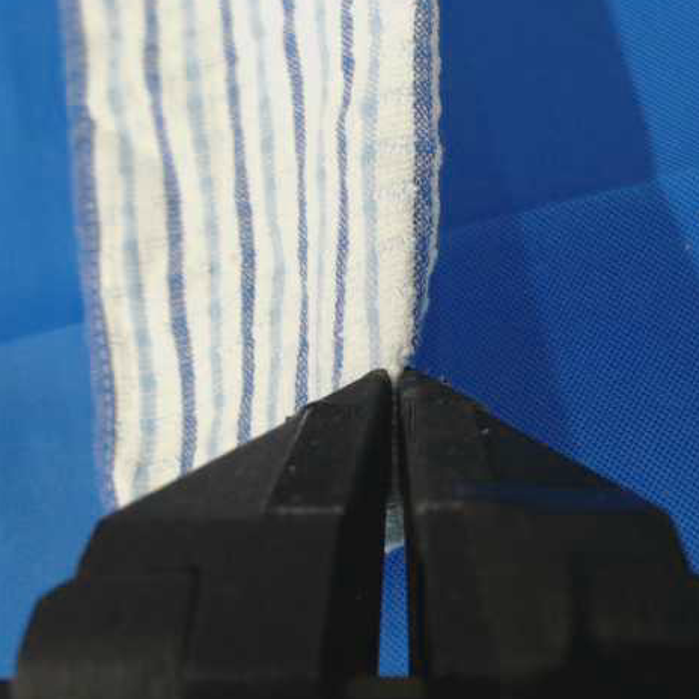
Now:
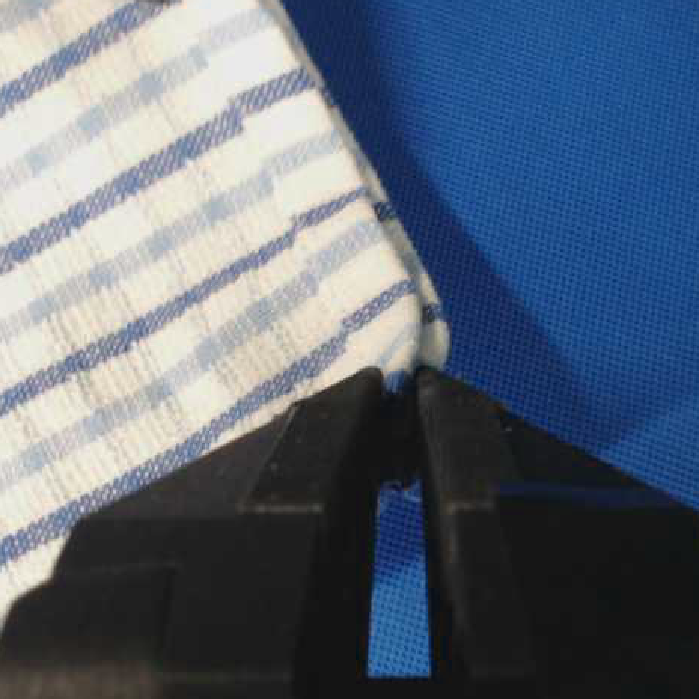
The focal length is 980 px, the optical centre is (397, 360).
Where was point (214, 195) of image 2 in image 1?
out of view
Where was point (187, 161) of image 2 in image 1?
out of view
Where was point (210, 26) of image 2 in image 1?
out of view
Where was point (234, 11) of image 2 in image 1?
out of view
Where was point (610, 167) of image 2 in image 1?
out of view
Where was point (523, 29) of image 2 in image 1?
out of view
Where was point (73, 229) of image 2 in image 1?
out of view
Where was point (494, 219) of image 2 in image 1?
out of view
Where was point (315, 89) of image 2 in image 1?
out of view
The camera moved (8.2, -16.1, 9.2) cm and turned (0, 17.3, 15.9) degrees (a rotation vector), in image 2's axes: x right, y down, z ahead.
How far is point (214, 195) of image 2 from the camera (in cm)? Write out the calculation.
Same point in image 1: out of view, so can't triangulate
Depth by eye ≈ 19.7 cm
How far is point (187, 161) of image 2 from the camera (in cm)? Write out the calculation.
Same point in image 1: out of view, so can't triangulate
Depth by eye ≈ 19.7 cm
